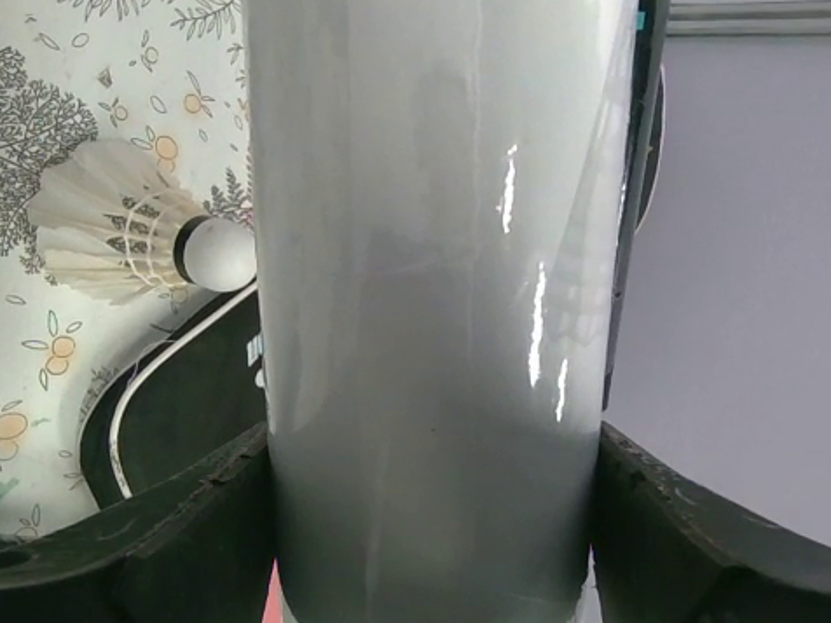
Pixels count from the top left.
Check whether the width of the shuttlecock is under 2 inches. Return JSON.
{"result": false}
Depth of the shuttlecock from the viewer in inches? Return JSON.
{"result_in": 9.8}
